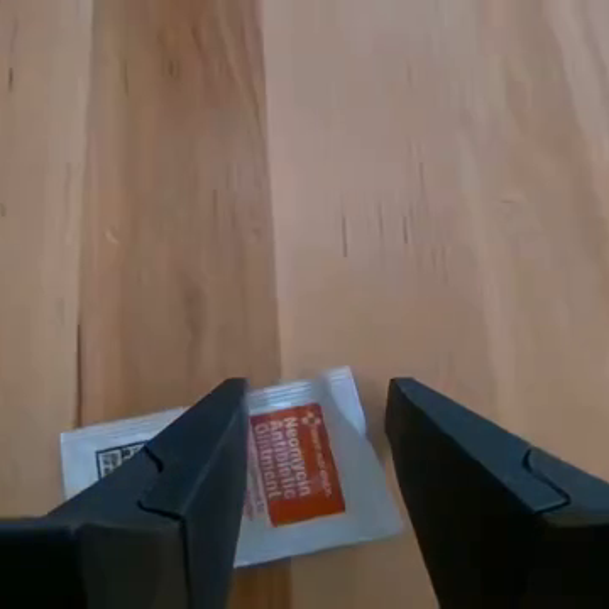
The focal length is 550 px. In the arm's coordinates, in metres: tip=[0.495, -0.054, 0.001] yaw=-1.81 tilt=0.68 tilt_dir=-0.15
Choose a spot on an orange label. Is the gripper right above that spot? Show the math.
Orange label: pixel (295, 466)
Going straight down, the gripper lands at: (327, 399)
Gap right in the picture ≈ -0.006 m
Gap up in the picture ≈ -0.013 m
Picture right, in the arm's axes = (cos(yaw), sin(yaw)) = (cos(-1.81), sin(-1.81)) = (-0.237, -0.972)
Picture up, in the arm's axes = (-sin(yaw), cos(yaw)) = (0.972, -0.237)
Move = gap right × picture right + gap up × picture up = -0.006 × (-0.237, -0.972) + (-0.013) × (0.972, -0.237) = (-0.011, 0.009) m
New position = tip + move = (0.495, -0.054) + (-0.011, 0.009) = (0.484, -0.045) m
Distance to move = √((-0.011)² + 0.009²) = 0.014 m
Lined up (within 0.02 m)? 0.014 < 0.02, so yes
